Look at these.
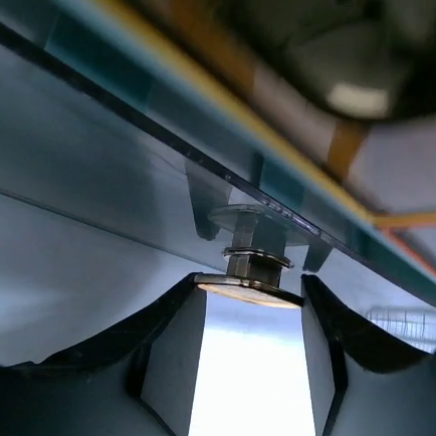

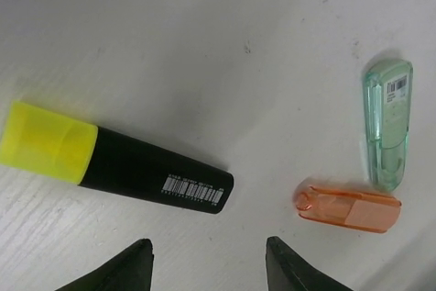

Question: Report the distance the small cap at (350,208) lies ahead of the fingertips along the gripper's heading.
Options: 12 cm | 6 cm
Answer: 6 cm

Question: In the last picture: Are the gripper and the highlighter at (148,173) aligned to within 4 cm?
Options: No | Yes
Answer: Yes

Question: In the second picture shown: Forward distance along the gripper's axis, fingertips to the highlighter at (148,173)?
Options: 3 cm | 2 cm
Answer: 3 cm

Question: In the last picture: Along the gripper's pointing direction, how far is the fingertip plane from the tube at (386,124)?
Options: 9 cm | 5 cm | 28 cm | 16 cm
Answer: 9 cm

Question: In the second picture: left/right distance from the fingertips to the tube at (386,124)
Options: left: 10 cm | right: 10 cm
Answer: right: 10 cm

